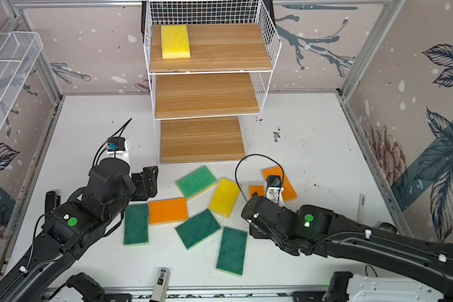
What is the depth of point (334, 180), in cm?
98.0
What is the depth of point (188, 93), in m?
0.890
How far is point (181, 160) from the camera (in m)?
1.016
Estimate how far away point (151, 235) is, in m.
0.873
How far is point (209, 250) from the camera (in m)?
0.842
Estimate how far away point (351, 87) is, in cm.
122.2
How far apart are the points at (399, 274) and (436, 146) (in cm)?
49.6
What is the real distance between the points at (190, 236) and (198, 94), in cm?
40.7
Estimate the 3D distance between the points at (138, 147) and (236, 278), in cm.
51.5
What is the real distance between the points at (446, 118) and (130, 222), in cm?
88.5
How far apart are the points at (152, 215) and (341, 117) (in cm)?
80.3
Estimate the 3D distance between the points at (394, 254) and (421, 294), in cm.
12.9
